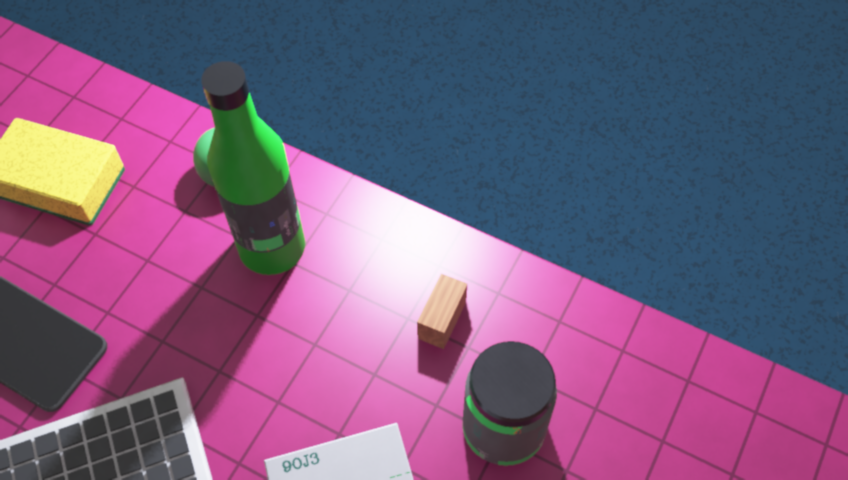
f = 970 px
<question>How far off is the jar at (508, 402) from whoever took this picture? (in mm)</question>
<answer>approximately 684 millimetres</answer>
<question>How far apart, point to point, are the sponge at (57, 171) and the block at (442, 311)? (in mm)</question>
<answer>approximately 367 millimetres</answer>
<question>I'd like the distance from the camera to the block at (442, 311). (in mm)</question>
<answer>approximately 794 millimetres</answer>
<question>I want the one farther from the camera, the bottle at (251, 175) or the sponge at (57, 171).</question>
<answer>the sponge</answer>
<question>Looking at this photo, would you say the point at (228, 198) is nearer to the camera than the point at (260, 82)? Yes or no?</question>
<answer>yes</answer>
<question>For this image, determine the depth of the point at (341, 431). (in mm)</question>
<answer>approximately 778 millimetres</answer>
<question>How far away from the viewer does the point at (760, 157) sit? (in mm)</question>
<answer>approximately 1870 millimetres</answer>
